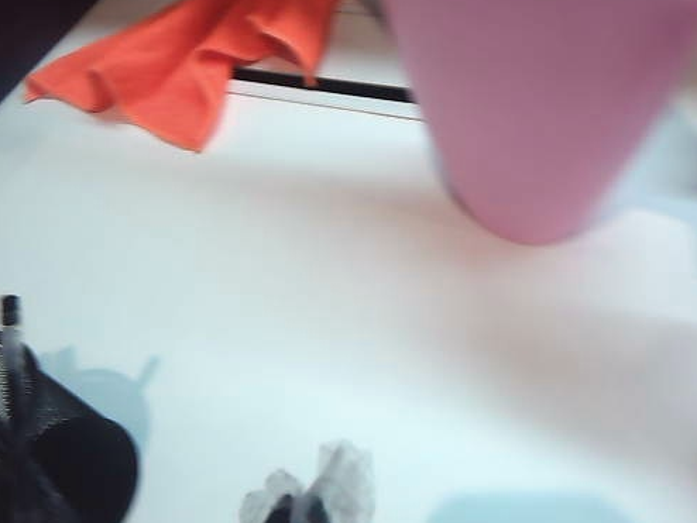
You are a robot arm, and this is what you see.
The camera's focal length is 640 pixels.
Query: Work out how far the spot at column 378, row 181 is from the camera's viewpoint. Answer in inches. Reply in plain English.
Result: Approximately 16.5 inches.
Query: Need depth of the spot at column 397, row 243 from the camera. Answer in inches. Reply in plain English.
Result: Its depth is about 15.3 inches.
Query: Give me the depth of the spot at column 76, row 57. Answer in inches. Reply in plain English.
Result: Somewhere near 21.9 inches.
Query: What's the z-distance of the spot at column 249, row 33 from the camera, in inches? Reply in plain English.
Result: Around 20.2 inches.
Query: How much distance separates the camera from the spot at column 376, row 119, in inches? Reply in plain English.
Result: The spot at column 376, row 119 sits about 17.9 inches away.
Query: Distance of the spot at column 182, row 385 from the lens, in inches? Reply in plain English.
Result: Somewhere near 14.4 inches.
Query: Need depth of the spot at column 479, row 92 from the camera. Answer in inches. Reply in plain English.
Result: 10.2 inches.
